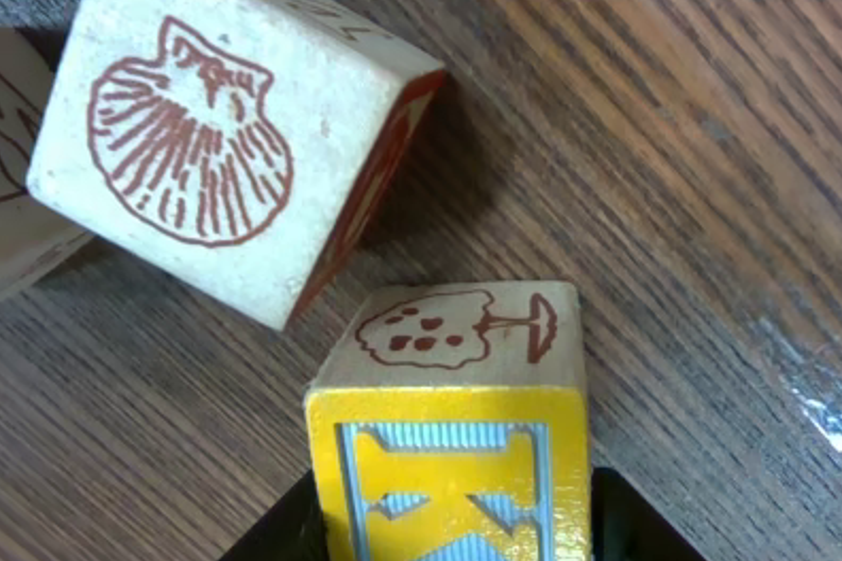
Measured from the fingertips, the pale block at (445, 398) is 3.1 cm away.
